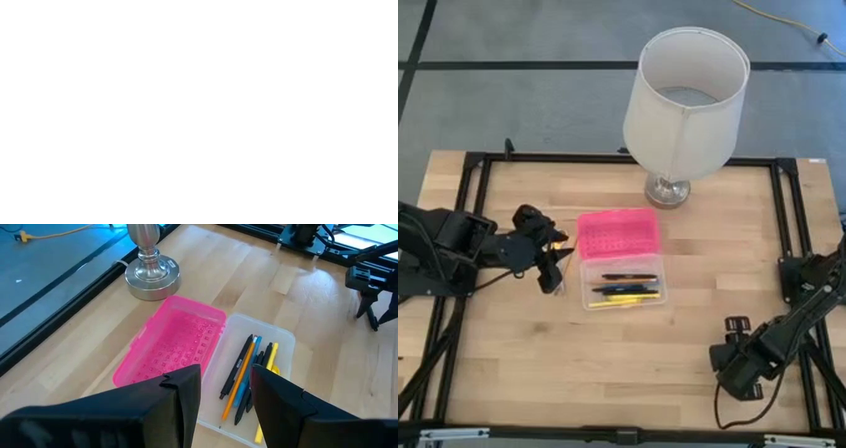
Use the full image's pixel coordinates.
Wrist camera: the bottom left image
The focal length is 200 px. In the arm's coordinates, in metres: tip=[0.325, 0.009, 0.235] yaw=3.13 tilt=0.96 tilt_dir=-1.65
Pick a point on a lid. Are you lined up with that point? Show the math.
Lid: pixel (171, 345)
Going straight down, the gripper lands at: (194, 441)
Gap right in the picture ≈ -0.049 m
Gap up in the picture ≈ 0.169 m
Picture right, in the arm's axes = (cos(yaw), sin(yaw)) = (cos(3.13), sin(3.13)) = (-1.000, 0.012)
Picture up, in the arm's axes = (-sin(yaw), cos(yaw)) = (-0.012, -1.000)
Move = gap right × picture right + gap up × picture up = -0.049 × (-1.000, 0.012) + 0.169 × (-0.012, -1.000) = (0.047, -0.170) m
New position = tip + move = (0.325, 0.009) + (0.047, -0.170) = (0.372, -0.161) m
Distance to move = √(0.047² + (-0.170)²) = 0.176 m
Lined up (within 0.02 m)? 0.176 ≥ 0.02, so no
